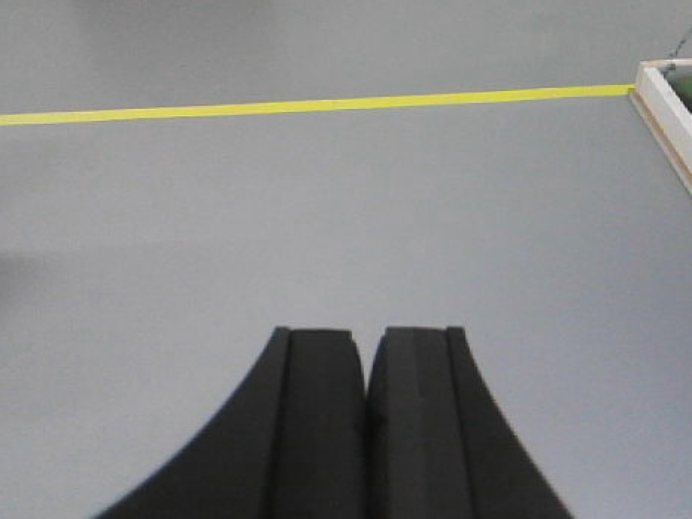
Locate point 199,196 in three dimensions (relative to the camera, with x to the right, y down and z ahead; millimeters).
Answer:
(-324, -140, 1640)

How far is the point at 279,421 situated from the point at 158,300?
1340mm

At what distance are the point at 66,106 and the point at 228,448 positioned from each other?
207.3 centimetres

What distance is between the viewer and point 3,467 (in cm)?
116.6

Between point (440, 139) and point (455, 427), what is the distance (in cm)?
166.8

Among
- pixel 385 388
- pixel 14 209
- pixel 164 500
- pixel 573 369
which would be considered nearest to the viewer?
pixel 164 500

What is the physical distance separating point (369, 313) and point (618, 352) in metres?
0.423

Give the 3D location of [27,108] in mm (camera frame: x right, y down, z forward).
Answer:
(-853, -408, 2002)

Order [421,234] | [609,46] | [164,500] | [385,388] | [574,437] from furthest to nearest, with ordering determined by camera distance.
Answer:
[609,46] > [421,234] > [574,437] > [385,388] > [164,500]

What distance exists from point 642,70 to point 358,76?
2.397 ft

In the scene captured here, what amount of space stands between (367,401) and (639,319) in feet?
4.133

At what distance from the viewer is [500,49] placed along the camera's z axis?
2062 mm

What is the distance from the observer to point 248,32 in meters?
2.267

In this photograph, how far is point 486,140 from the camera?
1.712 meters

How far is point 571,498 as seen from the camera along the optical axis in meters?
1.048

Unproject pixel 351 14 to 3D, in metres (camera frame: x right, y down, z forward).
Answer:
(0.015, -0.788, 2.323)

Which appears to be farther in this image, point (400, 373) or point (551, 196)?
point (551, 196)

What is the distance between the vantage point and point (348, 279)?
1401 millimetres

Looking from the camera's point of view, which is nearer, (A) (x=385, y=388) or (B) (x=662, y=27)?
(A) (x=385, y=388)

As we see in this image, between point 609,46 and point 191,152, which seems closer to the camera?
point 191,152

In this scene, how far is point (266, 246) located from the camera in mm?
1493

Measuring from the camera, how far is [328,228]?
151.8 cm

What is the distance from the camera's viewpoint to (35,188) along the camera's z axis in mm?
1708
